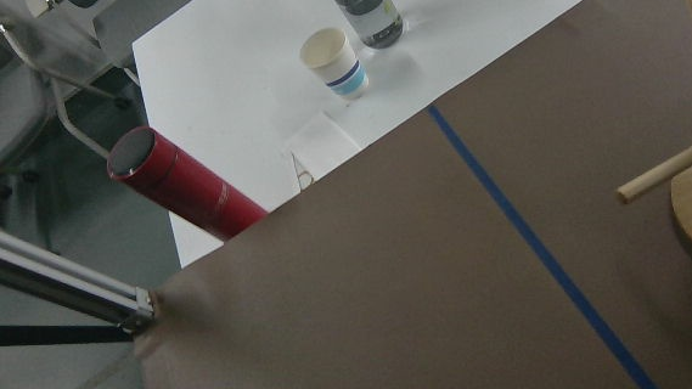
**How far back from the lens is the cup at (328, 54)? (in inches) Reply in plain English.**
Roughly 29.7 inches from the viewpoint.

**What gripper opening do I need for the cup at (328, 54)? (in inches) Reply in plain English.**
Just about 2.3 inches.

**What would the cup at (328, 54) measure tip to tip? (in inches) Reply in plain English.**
4.1 inches.

